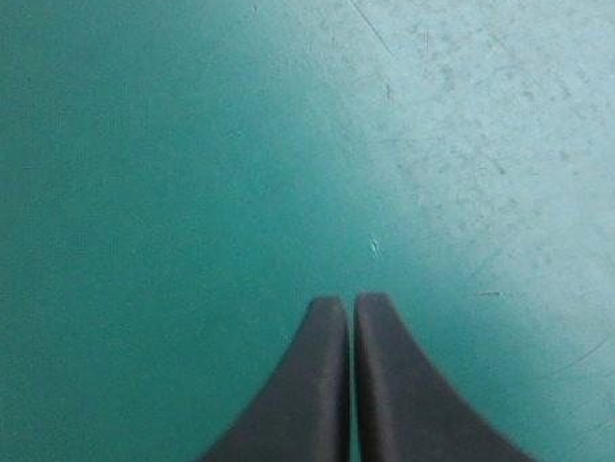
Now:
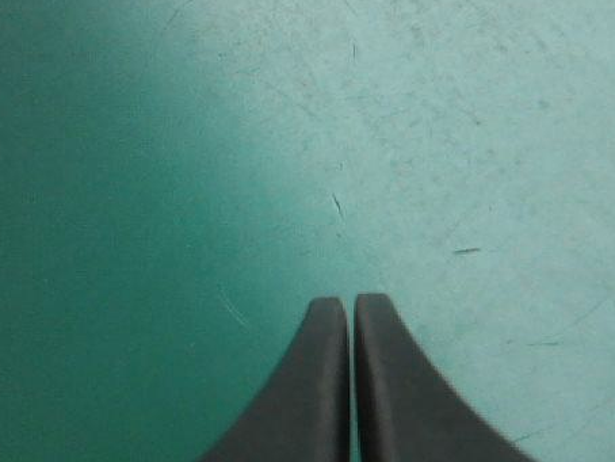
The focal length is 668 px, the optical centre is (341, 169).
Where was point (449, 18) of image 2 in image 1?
[478, 59]
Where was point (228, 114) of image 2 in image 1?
[273, 152]
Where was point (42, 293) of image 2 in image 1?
[128, 314]
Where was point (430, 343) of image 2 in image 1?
[454, 373]
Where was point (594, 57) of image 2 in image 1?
[614, 108]
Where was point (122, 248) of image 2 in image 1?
[191, 277]
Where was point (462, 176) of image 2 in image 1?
[486, 224]
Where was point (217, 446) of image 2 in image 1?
on the gripper
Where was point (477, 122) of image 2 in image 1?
[501, 171]
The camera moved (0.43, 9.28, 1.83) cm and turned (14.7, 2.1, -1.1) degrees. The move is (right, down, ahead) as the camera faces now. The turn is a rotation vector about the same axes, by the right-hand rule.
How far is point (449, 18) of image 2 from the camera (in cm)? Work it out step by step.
Match in image 1: (478, 59)
Lens distortion: small
With the camera's turn undone = (478, 59) rotated by (-14.7, -2.1, 1.1) degrees = (452, 234)
Disparity in y = 234 - 18 = 216 px
Pixels from centre = 234 - 169 = 65 px
Depth = (focal length * move down - pixels from centre * move ahead) / disparity = (668 * 9.28 - 65 * 1.83) / 216 = (6199.04 - 118.95) / 216 = 6080.09 / 216 = 28.1 cm
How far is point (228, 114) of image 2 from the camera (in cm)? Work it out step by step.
Match in image 1: (273, 152)
Lens distortion: small
With the camera's turn undone = (273, 152) rotated by (-14.7, -2.1, 1.1) degrees = (245, 325)
Disparity in y = 325 - 114 = 211 px
Pixels from centre = 325 - 169 = 156 px
Depth = (focal length * move down - pixels from centre * move ahead) / disparity = (668 * 9.28 - 156 * 1.83) / 211 = (6199.04 - 285.48) / 211 = 5913.56 / 211 = 28.0 cm
